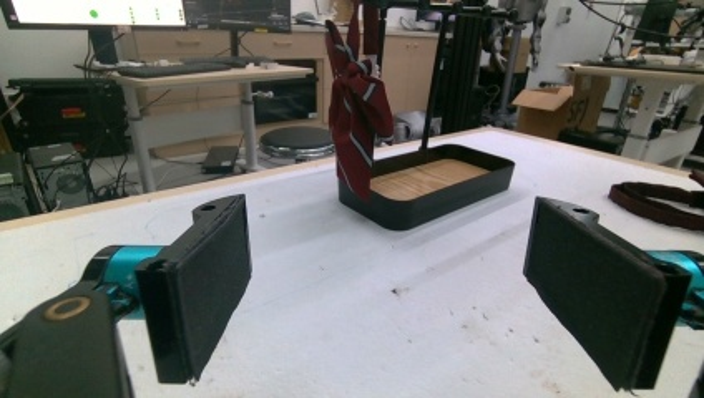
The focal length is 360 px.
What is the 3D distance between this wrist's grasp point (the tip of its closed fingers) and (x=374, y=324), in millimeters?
124

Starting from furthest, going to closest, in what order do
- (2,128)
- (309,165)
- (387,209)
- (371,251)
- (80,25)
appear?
(2,128)
(80,25)
(309,165)
(387,209)
(371,251)

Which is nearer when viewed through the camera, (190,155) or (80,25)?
(80,25)

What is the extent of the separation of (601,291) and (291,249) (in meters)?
0.238

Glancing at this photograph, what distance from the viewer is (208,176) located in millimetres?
2118

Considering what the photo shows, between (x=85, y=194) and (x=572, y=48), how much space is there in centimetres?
434.0

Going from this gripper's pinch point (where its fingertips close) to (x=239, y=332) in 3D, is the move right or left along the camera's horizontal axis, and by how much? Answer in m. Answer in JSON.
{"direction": "left", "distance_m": 0.075}

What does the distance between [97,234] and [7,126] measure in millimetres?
2505

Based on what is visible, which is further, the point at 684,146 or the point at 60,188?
the point at 684,146

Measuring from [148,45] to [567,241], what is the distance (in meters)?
2.513

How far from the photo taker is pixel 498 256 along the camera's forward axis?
0.290 metres

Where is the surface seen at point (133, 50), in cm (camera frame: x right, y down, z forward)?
(-126.0, -85.7, 206.2)

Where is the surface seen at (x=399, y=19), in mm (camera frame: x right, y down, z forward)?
(419, -1609, 3207)

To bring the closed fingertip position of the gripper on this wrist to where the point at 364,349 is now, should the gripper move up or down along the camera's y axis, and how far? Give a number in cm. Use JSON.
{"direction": "down", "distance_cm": 7.6}

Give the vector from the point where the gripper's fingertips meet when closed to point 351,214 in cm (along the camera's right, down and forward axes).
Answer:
(-1.1, 0.8, 23.5)

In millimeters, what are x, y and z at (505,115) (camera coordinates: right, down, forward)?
(1539, -843, 3610)

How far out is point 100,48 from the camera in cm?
140.9

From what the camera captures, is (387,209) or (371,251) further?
(387,209)

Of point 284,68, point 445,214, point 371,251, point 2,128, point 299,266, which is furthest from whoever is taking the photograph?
point 2,128

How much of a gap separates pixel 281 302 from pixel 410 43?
11.028 ft

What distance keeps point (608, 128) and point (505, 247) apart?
3.720 m

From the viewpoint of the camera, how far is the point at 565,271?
86 millimetres

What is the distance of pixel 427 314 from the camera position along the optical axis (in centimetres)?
22.7

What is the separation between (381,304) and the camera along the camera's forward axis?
234mm

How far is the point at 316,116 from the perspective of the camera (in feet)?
10.043

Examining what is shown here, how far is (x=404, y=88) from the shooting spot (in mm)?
3360

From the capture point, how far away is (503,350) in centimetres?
20.2
